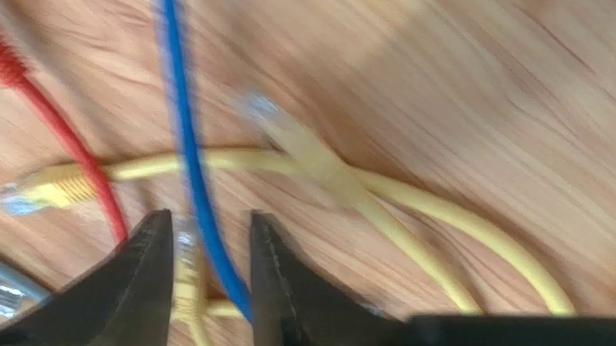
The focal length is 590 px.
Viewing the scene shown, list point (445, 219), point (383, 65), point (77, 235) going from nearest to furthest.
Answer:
point (383, 65)
point (445, 219)
point (77, 235)

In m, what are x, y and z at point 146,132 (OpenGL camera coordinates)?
(-0.052, 0.013, -0.182)

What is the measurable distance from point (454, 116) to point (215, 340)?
13.8 cm

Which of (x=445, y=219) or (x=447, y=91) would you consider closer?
(x=447, y=91)

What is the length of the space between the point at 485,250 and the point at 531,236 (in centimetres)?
1.4

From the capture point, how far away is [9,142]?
195 millimetres

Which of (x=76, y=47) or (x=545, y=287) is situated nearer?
(x=76, y=47)

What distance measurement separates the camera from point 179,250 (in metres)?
0.209

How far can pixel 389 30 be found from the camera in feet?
0.491

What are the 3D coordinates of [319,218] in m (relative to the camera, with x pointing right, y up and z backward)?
(0.003, -0.014, -0.192)

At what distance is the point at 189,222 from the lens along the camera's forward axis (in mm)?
202

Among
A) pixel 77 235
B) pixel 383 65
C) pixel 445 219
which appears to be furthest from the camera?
pixel 77 235

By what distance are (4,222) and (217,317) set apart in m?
0.094

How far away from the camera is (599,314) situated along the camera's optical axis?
19.7cm

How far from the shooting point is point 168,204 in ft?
0.656

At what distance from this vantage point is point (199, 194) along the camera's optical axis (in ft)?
0.536

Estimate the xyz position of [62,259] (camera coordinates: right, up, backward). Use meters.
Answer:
(-0.101, -0.036, -0.230)

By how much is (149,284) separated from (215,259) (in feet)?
0.225

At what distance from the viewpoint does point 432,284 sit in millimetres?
202

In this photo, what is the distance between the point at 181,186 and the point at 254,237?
0.076m

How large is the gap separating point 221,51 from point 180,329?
0.430ft

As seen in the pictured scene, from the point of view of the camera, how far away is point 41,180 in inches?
7.70

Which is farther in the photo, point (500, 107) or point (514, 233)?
point (514, 233)
